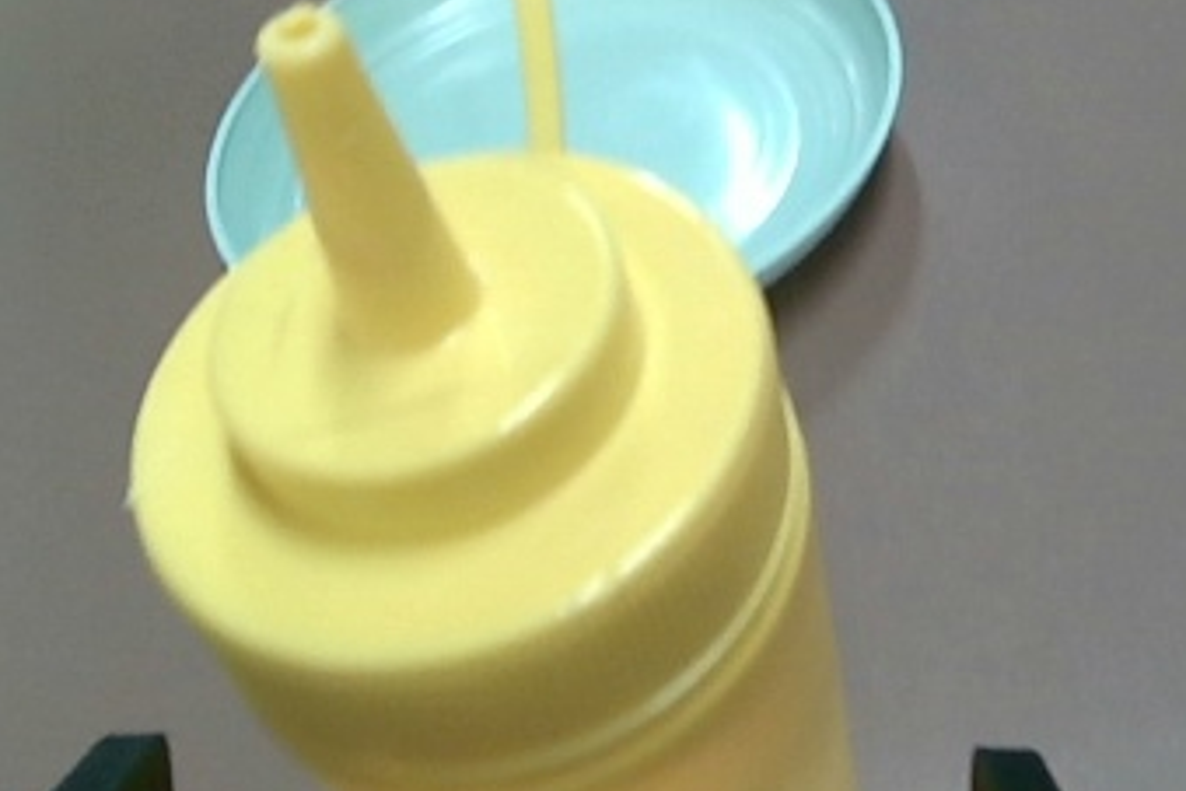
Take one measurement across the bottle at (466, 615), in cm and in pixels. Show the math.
True span ≈ 5.5 cm
Edges: (300, 758), (771, 356)
Apparent span = √((771 − 300)² + (758 − 356)²) = 619 px
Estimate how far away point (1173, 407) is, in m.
0.306
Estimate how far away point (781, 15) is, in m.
0.415
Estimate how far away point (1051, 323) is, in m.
0.329
